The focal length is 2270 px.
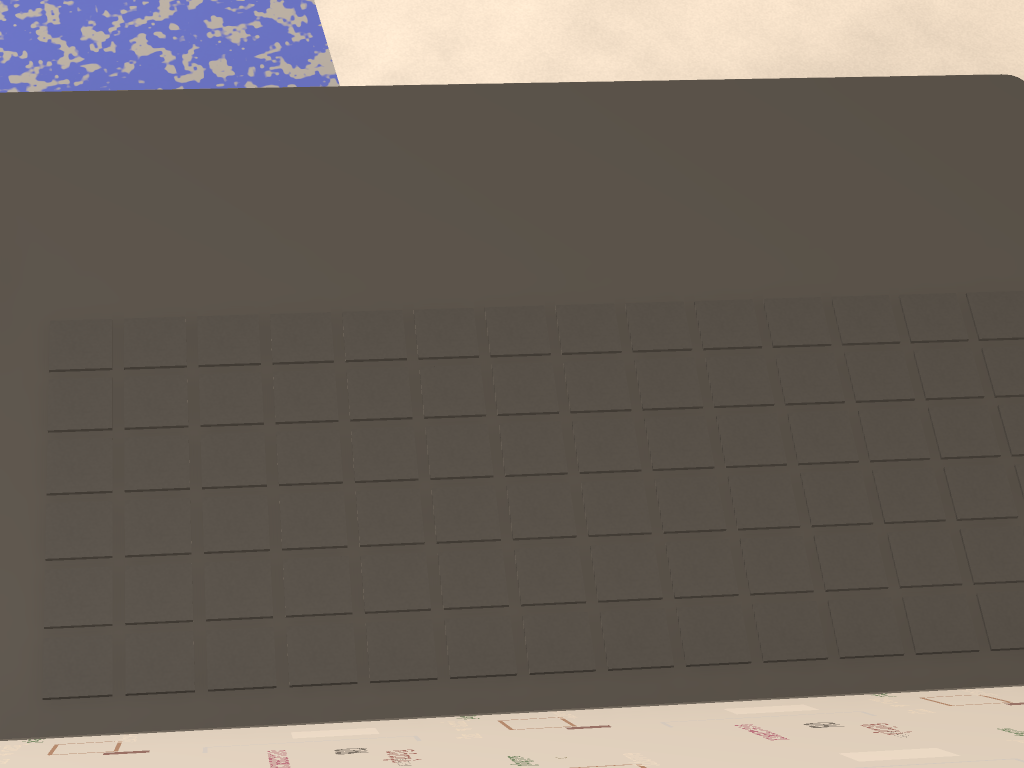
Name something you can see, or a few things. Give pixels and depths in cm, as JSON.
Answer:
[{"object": "laptop", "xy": [514, 425], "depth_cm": 58.4}]

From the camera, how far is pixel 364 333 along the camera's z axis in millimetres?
598

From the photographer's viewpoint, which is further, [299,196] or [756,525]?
[299,196]

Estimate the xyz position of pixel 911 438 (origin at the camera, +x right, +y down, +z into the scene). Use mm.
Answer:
(104, 14, 592)

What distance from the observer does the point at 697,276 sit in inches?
24.42

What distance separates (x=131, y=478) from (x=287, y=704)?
7.4cm

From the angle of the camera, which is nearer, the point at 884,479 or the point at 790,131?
the point at 884,479

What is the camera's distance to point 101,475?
0.565m

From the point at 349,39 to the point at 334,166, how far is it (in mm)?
64

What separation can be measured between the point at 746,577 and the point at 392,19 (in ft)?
0.728

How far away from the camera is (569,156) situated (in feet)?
2.108

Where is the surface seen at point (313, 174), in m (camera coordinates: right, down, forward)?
(-0.055, -0.058, 0.631)

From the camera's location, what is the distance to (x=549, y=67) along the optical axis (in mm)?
681

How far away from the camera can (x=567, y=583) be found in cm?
55.7

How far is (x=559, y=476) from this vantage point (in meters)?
0.577

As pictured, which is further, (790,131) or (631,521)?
(790,131)

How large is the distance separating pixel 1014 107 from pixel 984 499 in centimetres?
14.3

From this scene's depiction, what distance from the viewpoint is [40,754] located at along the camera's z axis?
18.82 inches
